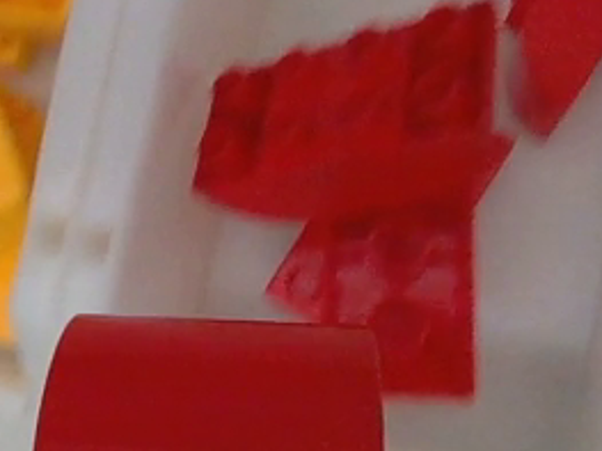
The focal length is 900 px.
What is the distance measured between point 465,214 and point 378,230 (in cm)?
1.8

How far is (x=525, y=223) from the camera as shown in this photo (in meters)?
0.237

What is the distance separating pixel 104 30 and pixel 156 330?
0.101 meters

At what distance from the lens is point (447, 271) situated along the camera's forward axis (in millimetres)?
190

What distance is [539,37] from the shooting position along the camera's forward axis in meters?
0.212

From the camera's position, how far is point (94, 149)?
0.172m

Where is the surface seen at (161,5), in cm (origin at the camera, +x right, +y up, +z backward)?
(-2.7, 4.2, -17.5)

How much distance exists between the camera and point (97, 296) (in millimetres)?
167

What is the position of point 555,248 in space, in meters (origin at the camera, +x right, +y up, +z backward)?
(0.063, -0.006, -0.236)

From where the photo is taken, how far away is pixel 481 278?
237 mm

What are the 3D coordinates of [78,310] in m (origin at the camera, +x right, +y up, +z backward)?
(-0.042, -0.016, -0.167)

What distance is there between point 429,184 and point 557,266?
0.244ft

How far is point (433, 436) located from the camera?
23.2 cm

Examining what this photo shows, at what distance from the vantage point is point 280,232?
0.795 ft

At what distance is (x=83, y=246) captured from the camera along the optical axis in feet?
0.555

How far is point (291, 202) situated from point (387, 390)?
0.144ft

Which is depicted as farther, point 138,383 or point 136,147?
point 136,147

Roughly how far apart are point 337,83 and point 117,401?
4.49 inches
